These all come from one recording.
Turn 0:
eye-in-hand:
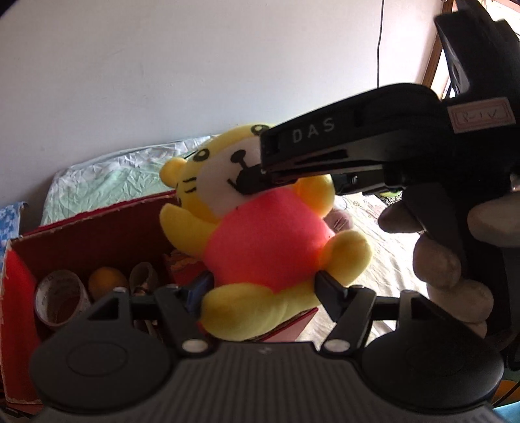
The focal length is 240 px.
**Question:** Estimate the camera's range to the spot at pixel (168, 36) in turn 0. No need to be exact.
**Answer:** 43 cm

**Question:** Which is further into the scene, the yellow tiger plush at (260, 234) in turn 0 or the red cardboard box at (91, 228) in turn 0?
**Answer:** the red cardboard box

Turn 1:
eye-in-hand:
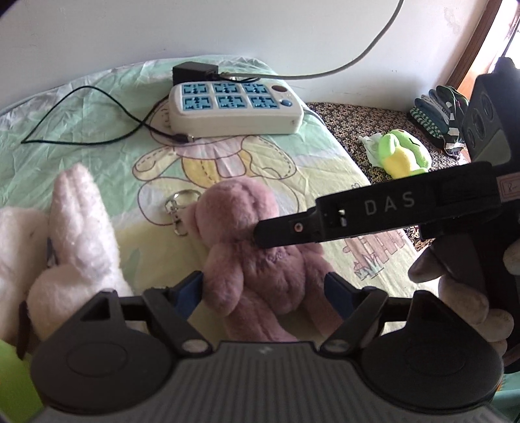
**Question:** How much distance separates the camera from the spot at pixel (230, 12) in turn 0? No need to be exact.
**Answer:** 46 cm

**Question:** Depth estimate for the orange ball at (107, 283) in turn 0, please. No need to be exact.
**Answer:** 24 cm

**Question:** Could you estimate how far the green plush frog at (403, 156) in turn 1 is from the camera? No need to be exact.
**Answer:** 49 cm

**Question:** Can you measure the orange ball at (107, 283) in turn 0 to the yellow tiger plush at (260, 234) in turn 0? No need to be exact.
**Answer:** 23 cm

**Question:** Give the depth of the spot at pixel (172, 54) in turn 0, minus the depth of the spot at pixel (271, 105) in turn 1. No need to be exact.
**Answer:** 19 cm

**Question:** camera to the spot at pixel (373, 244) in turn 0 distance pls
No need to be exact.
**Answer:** 47 cm

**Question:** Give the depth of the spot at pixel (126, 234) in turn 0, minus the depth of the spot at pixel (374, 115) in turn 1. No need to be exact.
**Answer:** -47 cm

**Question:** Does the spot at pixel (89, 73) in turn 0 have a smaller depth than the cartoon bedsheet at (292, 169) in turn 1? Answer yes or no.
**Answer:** no

